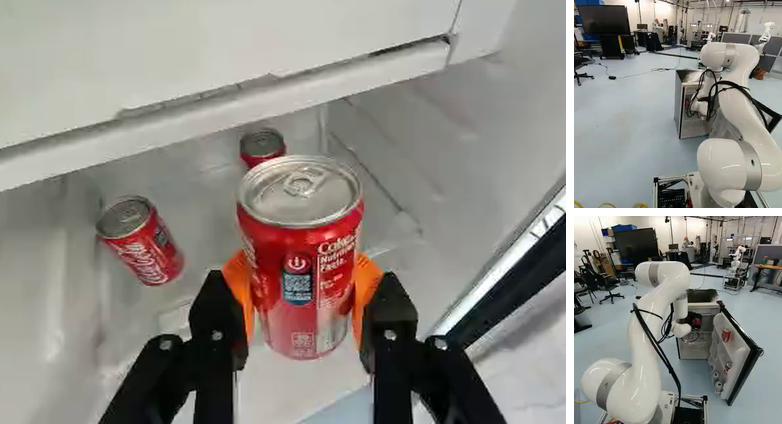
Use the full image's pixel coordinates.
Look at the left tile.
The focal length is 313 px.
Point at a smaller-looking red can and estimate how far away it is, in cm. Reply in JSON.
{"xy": [260, 149], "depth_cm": 37.5}
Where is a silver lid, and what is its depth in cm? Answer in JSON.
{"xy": [301, 192], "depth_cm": 13.2}
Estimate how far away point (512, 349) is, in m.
0.261
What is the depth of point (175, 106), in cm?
16.9
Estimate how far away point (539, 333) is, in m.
0.227
